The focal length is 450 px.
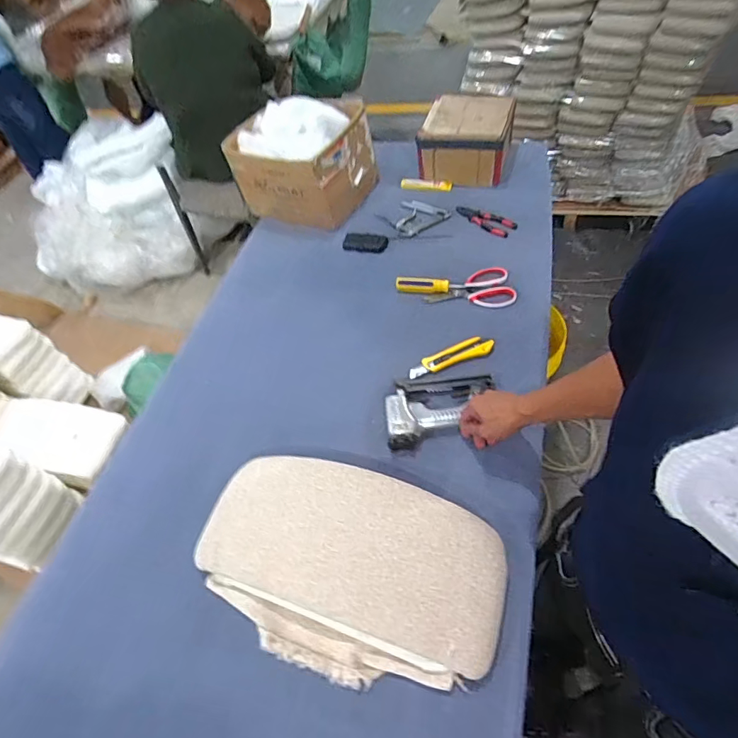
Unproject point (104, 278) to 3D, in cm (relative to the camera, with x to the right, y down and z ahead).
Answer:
(-135.0, -46.1, 231.0)

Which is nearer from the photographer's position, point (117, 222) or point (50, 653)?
point (50, 653)

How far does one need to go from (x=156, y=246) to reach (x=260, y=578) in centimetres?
213.2

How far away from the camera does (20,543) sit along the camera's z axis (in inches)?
44.16

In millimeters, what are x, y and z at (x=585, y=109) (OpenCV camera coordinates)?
(790, -948, 1654)

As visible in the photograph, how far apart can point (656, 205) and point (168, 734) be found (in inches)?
88.47

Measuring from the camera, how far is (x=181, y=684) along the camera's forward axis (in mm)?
612

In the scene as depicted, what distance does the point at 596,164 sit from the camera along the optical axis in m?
1.785

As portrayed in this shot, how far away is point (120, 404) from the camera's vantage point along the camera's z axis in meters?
1.672

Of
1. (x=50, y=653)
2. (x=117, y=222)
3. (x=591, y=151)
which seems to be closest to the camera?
(x=50, y=653)

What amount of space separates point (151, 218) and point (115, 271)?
1.086 feet

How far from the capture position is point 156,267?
234.2 centimetres

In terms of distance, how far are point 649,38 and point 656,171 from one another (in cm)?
53.2

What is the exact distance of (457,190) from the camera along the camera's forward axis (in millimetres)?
1147

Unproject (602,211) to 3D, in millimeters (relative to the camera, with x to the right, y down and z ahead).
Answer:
(1023, -691, 1984)

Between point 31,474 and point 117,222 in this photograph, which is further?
point 117,222

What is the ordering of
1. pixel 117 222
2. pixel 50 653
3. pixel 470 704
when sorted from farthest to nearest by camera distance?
pixel 117 222, pixel 50 653, pixel 470 704

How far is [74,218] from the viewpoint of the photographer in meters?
2.211

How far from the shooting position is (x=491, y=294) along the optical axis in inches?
37.21

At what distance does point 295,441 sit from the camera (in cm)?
85.5

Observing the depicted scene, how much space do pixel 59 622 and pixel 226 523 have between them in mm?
307

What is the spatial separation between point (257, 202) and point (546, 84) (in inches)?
45.89

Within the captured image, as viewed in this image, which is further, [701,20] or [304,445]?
[701,20]
